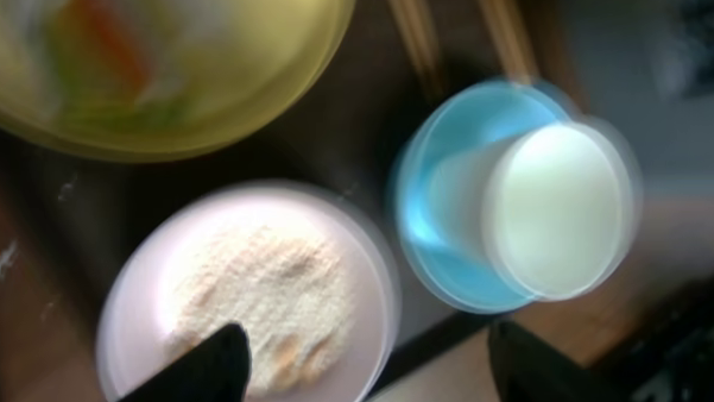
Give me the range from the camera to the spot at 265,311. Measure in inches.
About 7.7 in from the camera.
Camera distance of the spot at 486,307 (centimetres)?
It's roughly 20.0 cm from the lens.
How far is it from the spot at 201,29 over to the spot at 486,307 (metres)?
I'd say 0.201 m.
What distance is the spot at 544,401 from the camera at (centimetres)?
The camera is 6.4 cm from the spot at 544,401.
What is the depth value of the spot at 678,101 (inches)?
Maybe 8.8 in.
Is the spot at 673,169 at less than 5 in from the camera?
no
